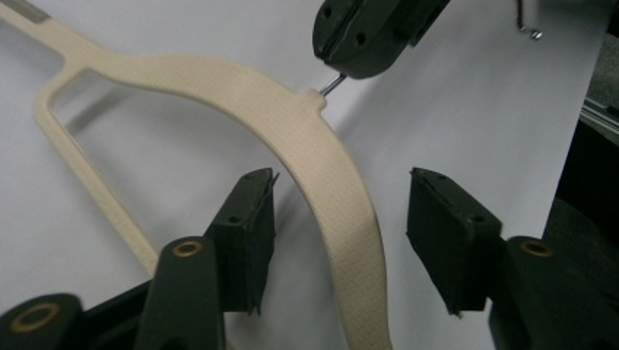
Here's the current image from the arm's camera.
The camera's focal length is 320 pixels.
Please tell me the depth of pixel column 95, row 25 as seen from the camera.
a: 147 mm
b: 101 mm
a
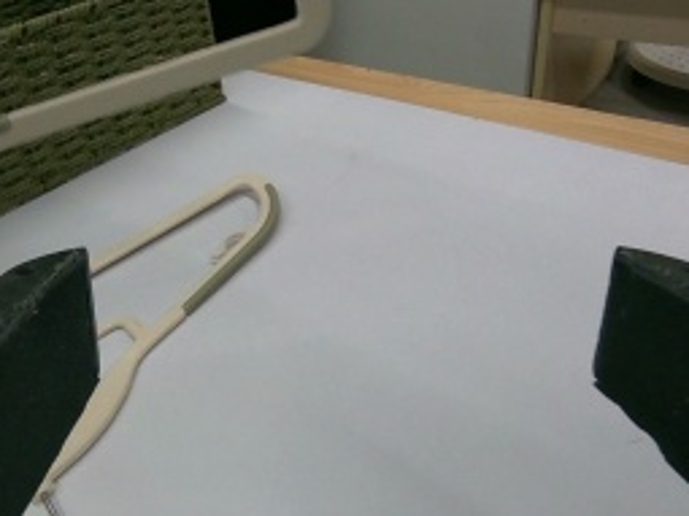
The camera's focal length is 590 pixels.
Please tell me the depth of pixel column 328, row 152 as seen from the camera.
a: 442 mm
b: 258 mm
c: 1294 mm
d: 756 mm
a
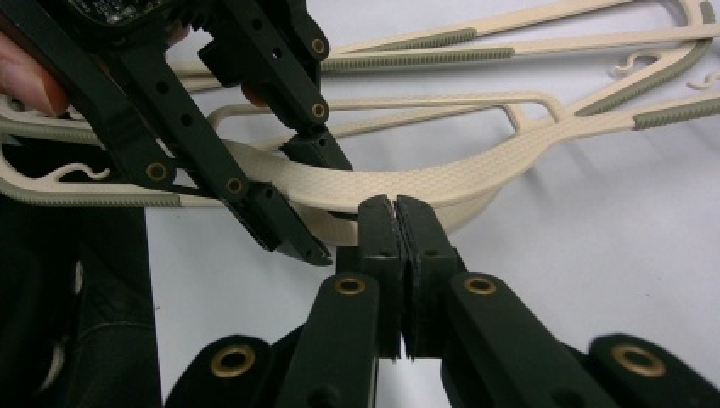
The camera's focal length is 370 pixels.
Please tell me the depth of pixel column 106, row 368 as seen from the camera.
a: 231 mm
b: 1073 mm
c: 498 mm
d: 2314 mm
a
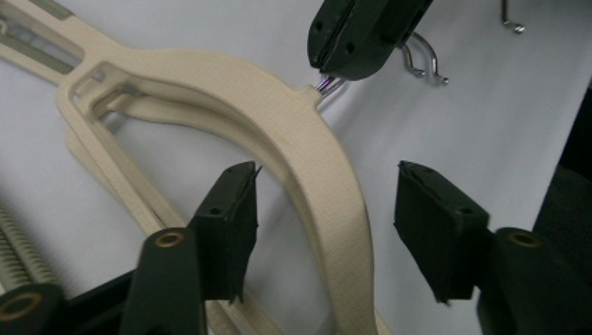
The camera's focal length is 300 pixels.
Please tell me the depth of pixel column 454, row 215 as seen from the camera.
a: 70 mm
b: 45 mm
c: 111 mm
a
